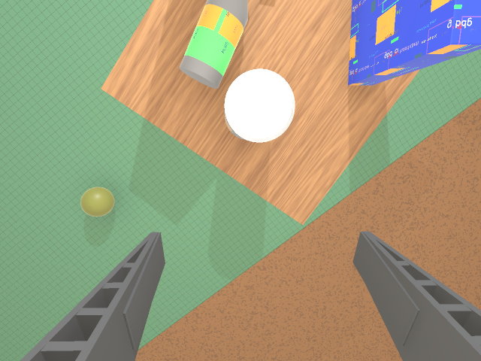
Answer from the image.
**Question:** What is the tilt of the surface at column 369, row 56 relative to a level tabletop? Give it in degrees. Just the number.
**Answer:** 90

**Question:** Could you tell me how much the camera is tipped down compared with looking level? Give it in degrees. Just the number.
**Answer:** 79

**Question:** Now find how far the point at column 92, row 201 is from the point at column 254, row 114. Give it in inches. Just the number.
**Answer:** 9.2

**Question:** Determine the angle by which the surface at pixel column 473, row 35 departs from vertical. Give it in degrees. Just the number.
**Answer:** 90

